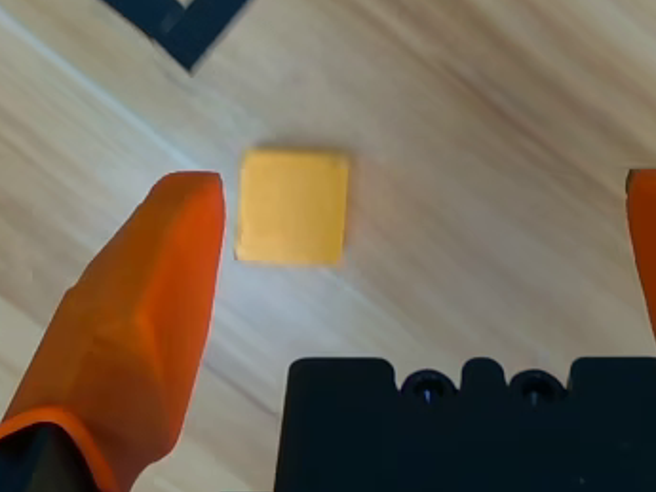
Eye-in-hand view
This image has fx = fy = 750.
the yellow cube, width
My estimate is 3.7 centimeters.
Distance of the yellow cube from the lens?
Looks like 26.8 centimeters.
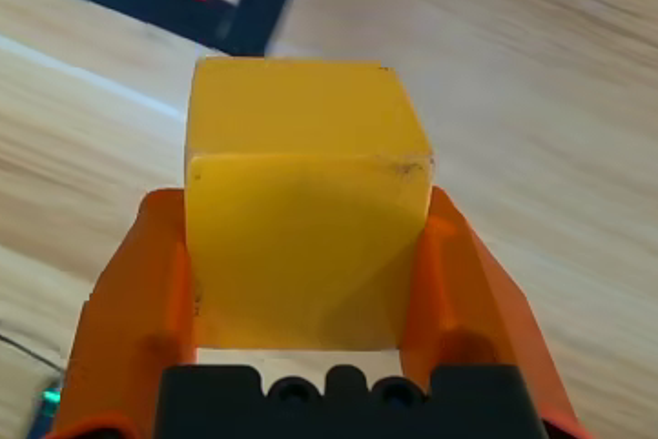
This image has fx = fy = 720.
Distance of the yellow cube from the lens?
Looks like 11.6 centimeters.
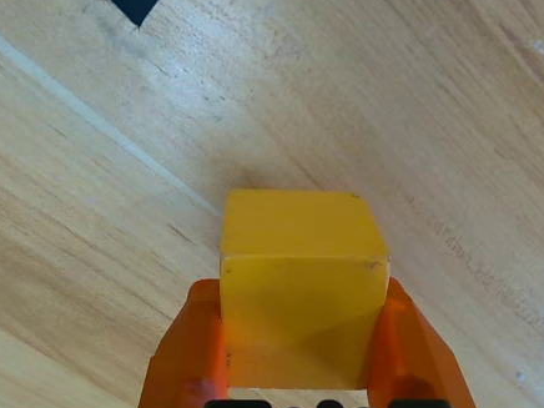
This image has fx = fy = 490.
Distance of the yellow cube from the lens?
Looks like 11.7 centimeters.
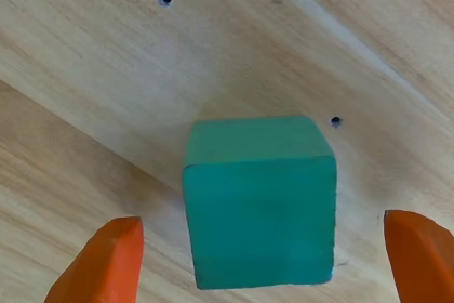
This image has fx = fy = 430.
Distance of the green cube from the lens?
Looks like 11.1 centimeters.
